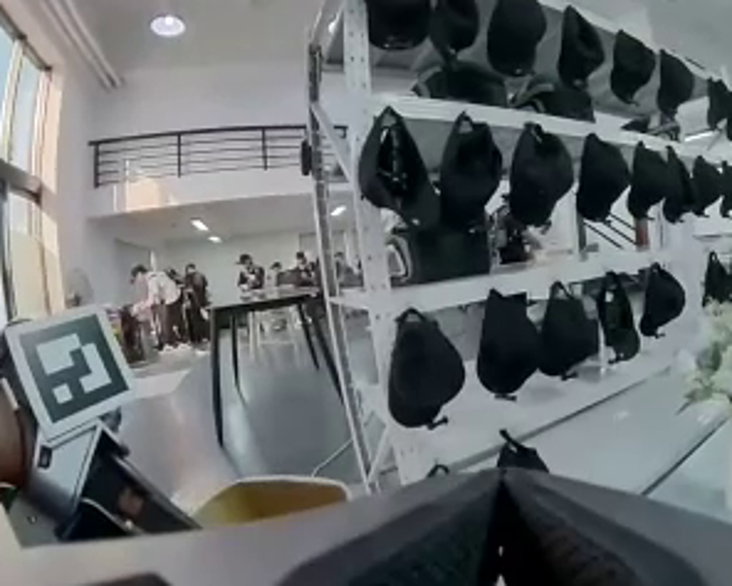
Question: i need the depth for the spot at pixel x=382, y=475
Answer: about 1.44 meters

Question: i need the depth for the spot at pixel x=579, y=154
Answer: about 1.01 meters

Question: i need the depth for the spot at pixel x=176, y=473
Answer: about 1.86 meters

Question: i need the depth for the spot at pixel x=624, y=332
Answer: about 0.91 meters

